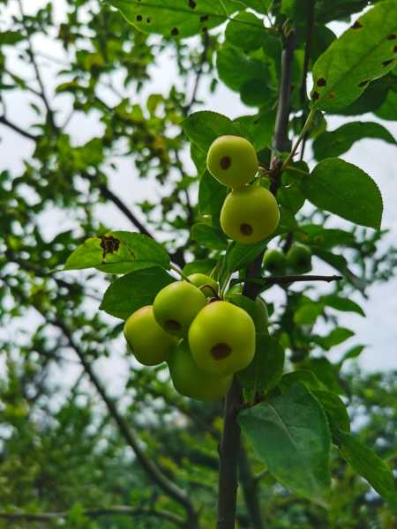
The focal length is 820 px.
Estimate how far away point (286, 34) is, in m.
0.45
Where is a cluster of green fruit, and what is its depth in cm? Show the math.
Pixel: (193, 337)
Opposite edges: (143, 307), (243, 368)
Apparent size = √((243 - 143)² + (368 - 307)²) = 117 px
Actual size ≈ 4.7 cm
Depth = focal length × actual size / apparent size = 820 × 4.7 / 117 = 32.9 cm
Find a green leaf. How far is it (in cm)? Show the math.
Pixel: (292, 441)
Opposite edges: (271, 398), (325, 505)
Apparent size = √((325 - 271)² + (505 - 398)²) = 120 px
Actual size ≈ 4.3 cm
Depth = focal length × actual size / apparent size = 820 × 4.3 / 120 = 29.4 cm
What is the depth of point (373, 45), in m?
0.33
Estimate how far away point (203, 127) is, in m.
0.36
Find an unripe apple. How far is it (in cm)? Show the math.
Pixel: (222, 339)
Opposite edges: (221, 301), (221, 376)
Apparent size = 376 - 301 = 75 px
Actual size ≈ 2.8 cm
Depth = focal length × actual size / apparent size = 820 × 2.8 / 75 = 30.6 cm
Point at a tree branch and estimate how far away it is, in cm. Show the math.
Pixel: (131, 433)
Opposite edges: (46, 318), (196, 526)
Apparent size = √((196 - 46)² + (526 - 318)²) = 256 px
Actual size ≈ 27.6 cm
Depth = focal length × actual size / apparent size = 820 × 27.6 / 256 = 88.4 cm
